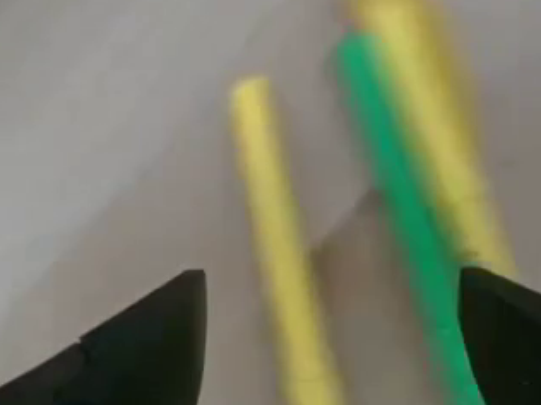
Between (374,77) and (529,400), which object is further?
(374,77)

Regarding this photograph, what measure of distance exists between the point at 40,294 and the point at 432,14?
113mm

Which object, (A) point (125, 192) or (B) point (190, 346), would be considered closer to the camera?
(B) point (190, 346)

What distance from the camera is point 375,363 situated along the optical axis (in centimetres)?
13.2

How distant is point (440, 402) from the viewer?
13.3 cm

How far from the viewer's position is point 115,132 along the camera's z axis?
12.8cm

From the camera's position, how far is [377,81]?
12.6cm

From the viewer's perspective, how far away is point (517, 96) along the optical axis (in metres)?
0.131

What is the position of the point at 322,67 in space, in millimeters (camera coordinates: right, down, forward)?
(12, -32, 129)

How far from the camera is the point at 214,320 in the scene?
131 millimetres

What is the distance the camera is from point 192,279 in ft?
0.336

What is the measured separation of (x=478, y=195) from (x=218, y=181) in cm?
6.1

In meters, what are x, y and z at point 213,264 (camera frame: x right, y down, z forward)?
(-0.013, 0.014, 0.130)

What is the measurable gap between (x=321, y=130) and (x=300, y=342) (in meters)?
0.049

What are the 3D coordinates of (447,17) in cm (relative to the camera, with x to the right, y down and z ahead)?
(4.2, -4.4, 12.9)

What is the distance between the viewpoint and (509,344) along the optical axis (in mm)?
86

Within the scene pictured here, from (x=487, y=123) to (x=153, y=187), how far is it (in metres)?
0.081

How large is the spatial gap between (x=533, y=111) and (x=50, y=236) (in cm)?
11.8

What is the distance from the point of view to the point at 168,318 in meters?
0.084

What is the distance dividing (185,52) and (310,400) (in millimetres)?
85
